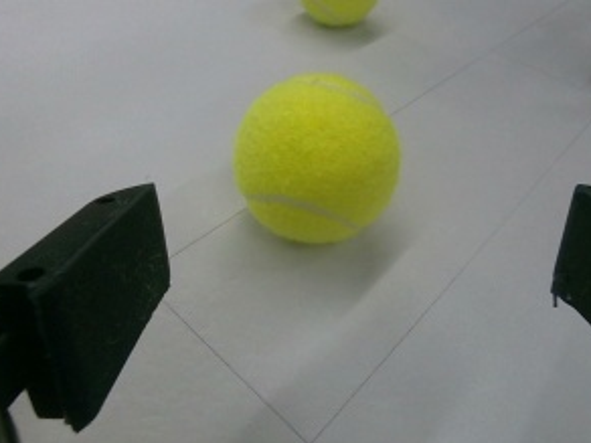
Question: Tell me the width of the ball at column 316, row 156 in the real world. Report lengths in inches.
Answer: 2.4 inches

